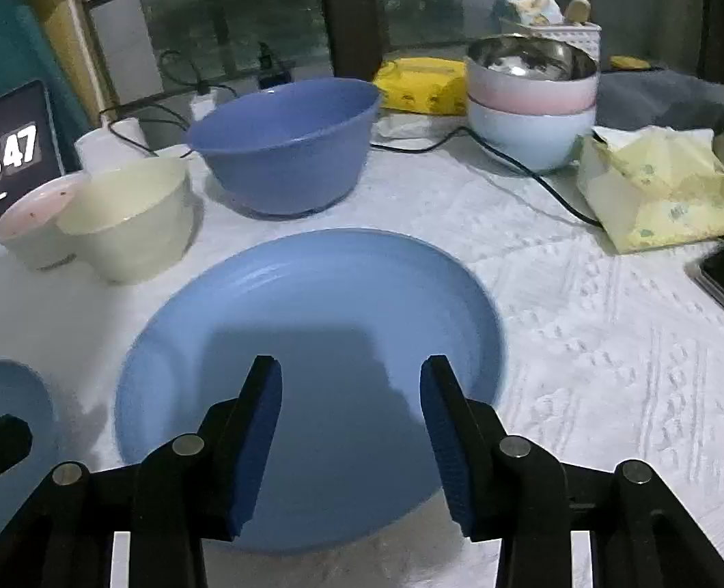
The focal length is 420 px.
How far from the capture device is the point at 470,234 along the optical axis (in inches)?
11.49

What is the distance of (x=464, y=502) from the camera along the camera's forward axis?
7.4 cm

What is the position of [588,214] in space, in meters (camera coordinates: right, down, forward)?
(0.174, -0.058, 0.285)

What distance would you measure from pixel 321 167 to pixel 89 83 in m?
0.389

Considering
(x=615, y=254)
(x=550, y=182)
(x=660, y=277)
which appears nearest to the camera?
(x=660, y=277)

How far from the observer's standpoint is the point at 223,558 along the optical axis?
15.0 cm

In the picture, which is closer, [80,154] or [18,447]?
[18,447]

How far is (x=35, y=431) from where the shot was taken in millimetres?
191

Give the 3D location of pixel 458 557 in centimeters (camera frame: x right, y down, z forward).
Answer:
(3.9, 10.7, 14.3)

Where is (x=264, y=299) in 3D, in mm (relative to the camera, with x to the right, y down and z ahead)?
(-60, 4, 256)

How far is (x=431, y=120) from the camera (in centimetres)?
41.2

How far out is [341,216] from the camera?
333 mm

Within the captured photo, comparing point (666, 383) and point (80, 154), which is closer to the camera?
point (666, 383)

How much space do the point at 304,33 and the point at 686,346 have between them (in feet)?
2.050

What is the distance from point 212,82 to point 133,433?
576mm

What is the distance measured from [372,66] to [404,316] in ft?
1.506

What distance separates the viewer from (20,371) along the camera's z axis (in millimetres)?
207

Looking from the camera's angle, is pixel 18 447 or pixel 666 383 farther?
pixel 666 383

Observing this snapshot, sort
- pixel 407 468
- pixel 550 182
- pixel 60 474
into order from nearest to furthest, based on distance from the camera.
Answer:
pixel 60 474 → pixel 407 468 → pixel 550 182

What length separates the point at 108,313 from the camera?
0.918 feet

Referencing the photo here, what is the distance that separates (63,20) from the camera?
13.22 inches

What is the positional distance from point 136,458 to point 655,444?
0.240m

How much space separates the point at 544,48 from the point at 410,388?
317mm
